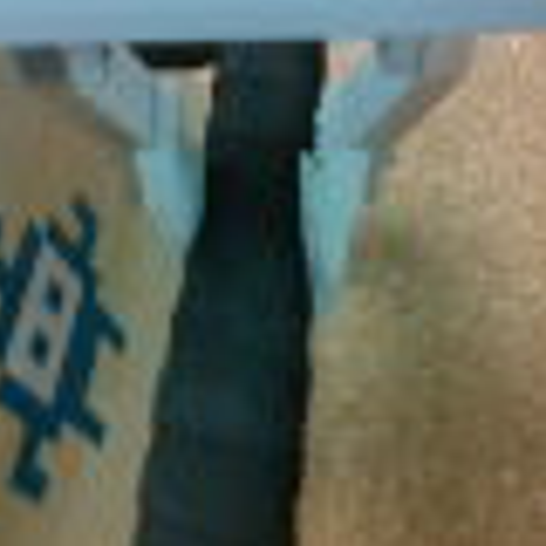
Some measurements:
How far is pixel [385, 474] from me, looking through this camera? Reply in plain English.
The camera is 27.5 cm from pixel [385, 474].

What's the distance to pixel [453, 221] from the camera position? Reply in plain English.
Estimated at 31.5 cm.

Between pixel [508, 447] and pixel [399, 296], which is further from where the shot was taken? Reply in plain English.
Pixel [399, 296] is further away.

Estimate the camera's range to pixel [392, 453]. Reply in plain English.
Depth: 27.7 cm.

If I'm looking through this camera, how far away is pixel [358, 501]? Reply in plain English.
Depth: 27.3 cm.

what depth is pixel [426, 153] at
Reply in plain English.
Its depth is about 33.6 cm.

